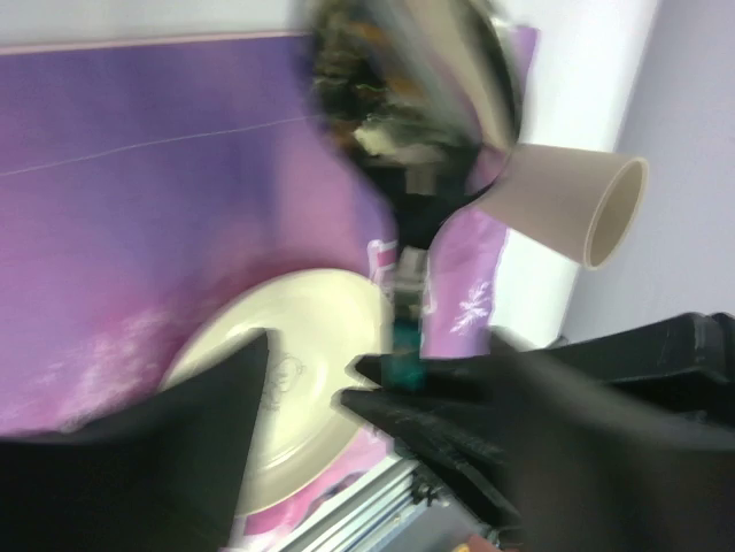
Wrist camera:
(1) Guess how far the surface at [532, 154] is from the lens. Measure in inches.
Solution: Roughly 13.6 inches from the viewpoint.
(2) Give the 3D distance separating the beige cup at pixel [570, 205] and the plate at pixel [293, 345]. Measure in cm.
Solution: Somewhere around 21.9 centimeters.
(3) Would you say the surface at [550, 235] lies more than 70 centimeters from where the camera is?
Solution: No
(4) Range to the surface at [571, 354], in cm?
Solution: Looks like 14.8 centimeters.
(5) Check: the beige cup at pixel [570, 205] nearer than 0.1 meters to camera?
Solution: No
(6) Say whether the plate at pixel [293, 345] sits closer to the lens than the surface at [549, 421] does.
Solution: No
